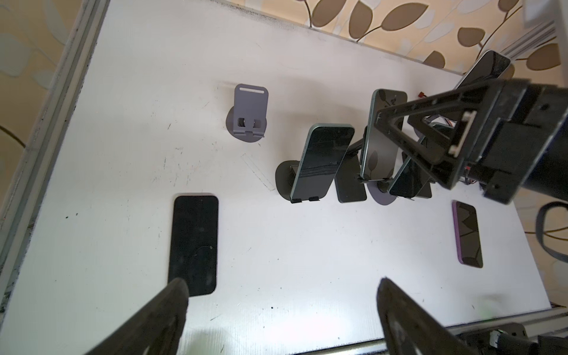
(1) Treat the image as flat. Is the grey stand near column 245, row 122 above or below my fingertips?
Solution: above
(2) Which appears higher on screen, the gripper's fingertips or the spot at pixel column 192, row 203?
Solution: the spot at pixel column 192, row 203
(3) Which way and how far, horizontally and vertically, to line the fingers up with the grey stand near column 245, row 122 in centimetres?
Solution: 6.5 cm to the left, then 0.8 cm up
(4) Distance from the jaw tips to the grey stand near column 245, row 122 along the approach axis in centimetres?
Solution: 30.6 cm
